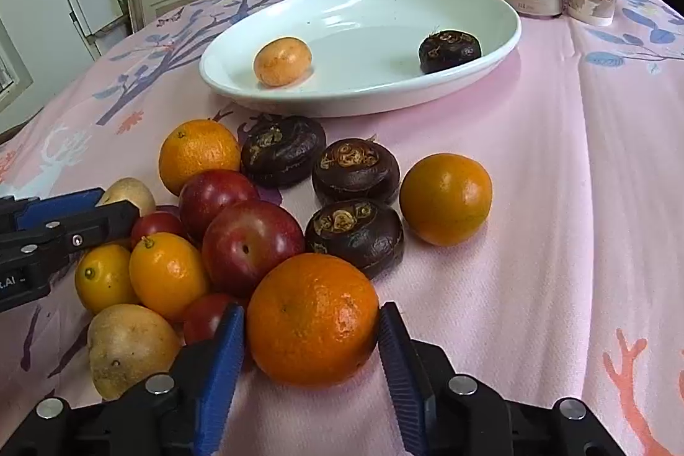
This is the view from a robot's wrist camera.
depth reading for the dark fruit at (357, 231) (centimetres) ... 15
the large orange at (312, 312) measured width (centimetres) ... 4
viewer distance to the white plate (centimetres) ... 32
